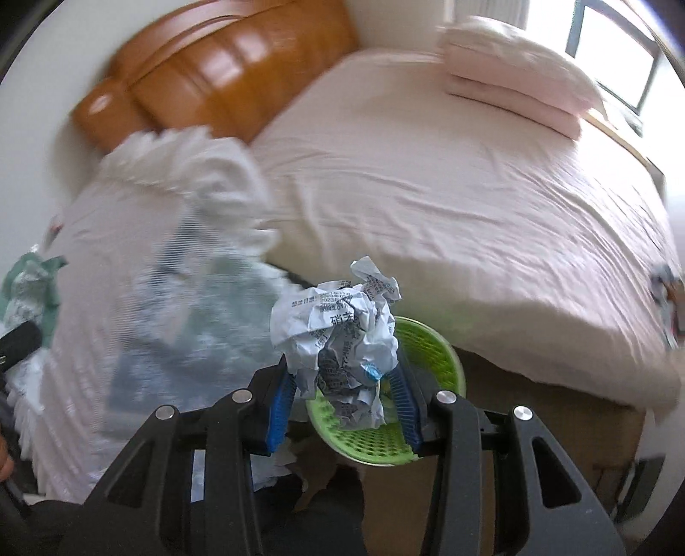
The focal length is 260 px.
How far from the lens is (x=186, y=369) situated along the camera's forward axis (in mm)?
285

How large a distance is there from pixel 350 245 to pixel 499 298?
13.27 inches

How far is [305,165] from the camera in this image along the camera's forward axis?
683 millimetres

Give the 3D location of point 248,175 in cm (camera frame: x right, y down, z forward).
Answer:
(-10.9, -12.4, 27.7)

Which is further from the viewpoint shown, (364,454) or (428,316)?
(428,316)

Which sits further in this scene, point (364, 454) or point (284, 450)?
point (284, 450)

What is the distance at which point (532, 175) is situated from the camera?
1.970ft

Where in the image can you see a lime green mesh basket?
[427, 364]

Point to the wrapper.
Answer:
(30, 282)

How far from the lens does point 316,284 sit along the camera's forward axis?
23.73 inches

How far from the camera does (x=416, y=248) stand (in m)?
0.535

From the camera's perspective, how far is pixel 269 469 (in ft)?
1.692

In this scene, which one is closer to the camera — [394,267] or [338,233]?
[394,267]

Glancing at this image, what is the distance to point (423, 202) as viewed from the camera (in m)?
0.588

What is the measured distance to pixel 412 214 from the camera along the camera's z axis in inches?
22.72

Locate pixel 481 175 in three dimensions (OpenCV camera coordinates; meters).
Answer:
(0.387, -0.296, 0.613)

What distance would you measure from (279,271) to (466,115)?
86.3 centimetres

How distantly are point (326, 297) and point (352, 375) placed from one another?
0.030m

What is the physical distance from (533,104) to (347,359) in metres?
1.178
